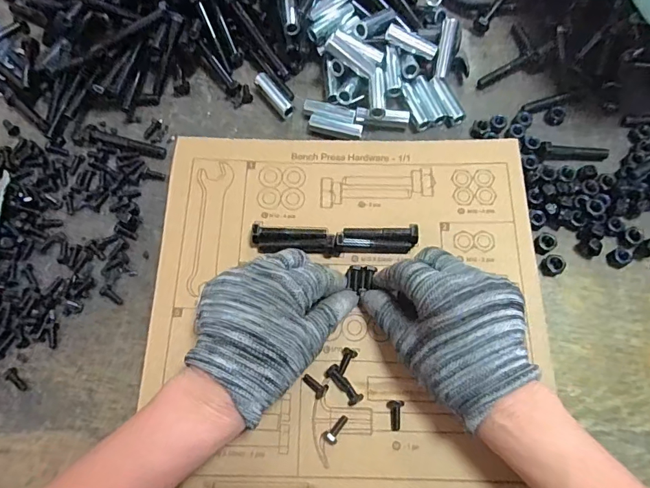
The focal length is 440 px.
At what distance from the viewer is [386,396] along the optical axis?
12.55 inches

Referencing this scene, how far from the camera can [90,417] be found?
33.9 centimetres

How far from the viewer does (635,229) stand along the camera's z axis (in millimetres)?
375

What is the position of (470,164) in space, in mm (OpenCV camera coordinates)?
(127, -69, 385)

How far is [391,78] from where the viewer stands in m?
0.420

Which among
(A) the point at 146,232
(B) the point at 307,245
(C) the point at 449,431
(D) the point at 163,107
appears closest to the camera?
(C) the point at 449,431

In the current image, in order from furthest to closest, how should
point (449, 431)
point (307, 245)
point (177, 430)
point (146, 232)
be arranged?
1. point (146, 232)
2. point (307, 245)
3. point (449, 431)
4. point (177, 430)

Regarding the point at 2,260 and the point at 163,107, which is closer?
the point at 2,260

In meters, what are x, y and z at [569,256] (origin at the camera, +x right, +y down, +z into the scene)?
(0.210, 0.011, 0.377)

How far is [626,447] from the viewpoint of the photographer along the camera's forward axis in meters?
0.325

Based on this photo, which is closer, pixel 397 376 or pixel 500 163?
pixel 397 376

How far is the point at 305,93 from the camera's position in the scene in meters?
0.442

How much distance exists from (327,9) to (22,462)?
0.465m

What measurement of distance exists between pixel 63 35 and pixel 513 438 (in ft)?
1.664

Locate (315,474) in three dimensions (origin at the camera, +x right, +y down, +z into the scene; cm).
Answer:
(-0.6, 15.9, 30.1)

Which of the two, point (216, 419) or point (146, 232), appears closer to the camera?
point (216, 419)

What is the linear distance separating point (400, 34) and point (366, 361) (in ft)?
0.999

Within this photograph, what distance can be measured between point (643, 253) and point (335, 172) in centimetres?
26.8

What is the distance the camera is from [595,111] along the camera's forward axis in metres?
0.431

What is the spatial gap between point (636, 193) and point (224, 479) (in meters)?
0.406

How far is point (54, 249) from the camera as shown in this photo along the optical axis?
388 millimetres

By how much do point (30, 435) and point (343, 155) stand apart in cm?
33.5

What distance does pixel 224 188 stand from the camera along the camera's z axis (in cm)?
37.9
